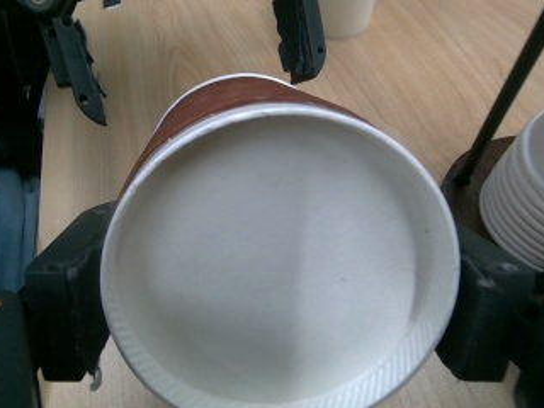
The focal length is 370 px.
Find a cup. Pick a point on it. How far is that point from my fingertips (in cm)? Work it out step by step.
Where the fingertips would meet: at (255, 232), depth ≈ 11.2 cm
Cup: at (279, 255), depth ≈ 7.2 cm
Ahead = object depth - fingertip depth = 7.2 - 11.2 = -4.0 cm
Right of the fingertips ≈ 0.1 cm
Down from the fingertips ≈ 0.2 cm
Total distance = √(ahead² + right² + down²) = √((-4.0)² + 0.1² + 0.2²) = 4.0 cm
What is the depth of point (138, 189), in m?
0.07
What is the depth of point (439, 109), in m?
0.25
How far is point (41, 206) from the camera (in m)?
0.27
